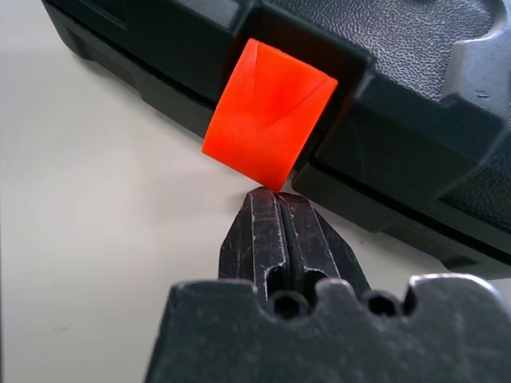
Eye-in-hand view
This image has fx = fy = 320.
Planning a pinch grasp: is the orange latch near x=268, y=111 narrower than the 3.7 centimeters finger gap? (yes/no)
yes
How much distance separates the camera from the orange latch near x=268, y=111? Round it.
8 centimeters
